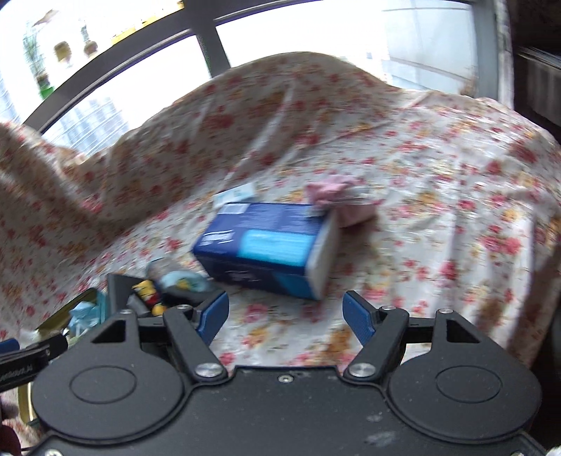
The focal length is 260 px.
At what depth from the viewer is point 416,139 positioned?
429mm

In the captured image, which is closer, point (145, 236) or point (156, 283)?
point (156, 283)

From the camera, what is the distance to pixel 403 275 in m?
0.253

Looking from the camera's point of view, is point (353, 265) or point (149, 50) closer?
point (353, 265)

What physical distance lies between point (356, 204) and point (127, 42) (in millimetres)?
707

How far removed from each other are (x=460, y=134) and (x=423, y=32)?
3.566 ft

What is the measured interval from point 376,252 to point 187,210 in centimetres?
34.9

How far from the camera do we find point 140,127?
0.471 meters

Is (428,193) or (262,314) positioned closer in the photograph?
(262,314)

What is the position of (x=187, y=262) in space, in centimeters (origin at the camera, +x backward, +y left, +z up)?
(-36.6, 14.9, -4.7)

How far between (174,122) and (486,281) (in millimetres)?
578

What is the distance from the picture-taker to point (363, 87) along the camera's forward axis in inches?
19.82

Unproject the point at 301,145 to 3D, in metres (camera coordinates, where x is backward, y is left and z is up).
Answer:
(-0.486, -0.025, 0.166)

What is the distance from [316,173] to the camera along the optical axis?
0.433 m

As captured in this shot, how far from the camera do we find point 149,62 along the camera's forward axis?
573 mm

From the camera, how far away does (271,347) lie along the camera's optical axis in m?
0.240

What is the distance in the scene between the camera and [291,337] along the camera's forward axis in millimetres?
243

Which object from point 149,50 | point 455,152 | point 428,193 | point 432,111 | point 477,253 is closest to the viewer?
point 477,253

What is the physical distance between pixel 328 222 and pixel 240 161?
0.284m

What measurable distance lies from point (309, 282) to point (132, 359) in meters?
0.195

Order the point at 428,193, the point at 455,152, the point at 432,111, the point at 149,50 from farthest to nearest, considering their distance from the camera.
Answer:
the point at 149,50
the point at 432,111
the point at 455,152
the point at 428,193

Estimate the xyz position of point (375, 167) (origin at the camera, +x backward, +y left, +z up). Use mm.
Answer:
(-399, -142, 104)

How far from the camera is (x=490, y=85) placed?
0.762 metres
